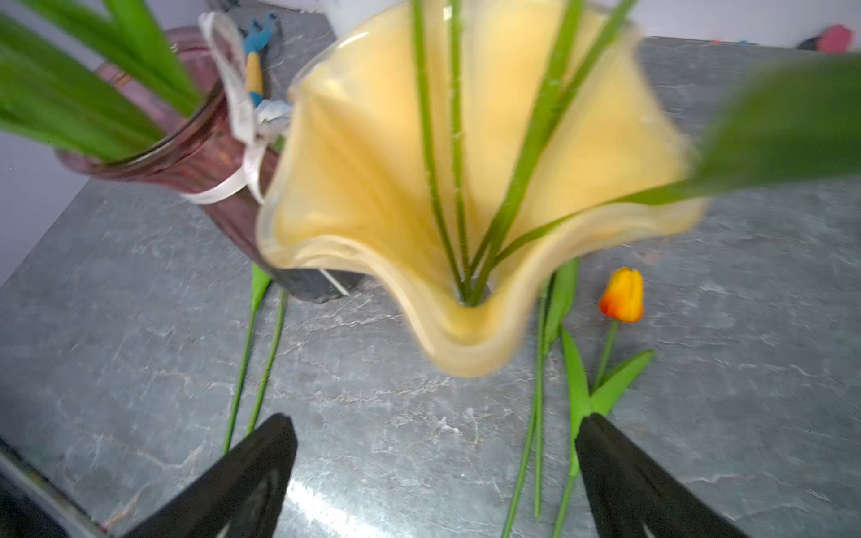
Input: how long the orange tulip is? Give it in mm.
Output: The length of the orange tulip is about 43 mm.
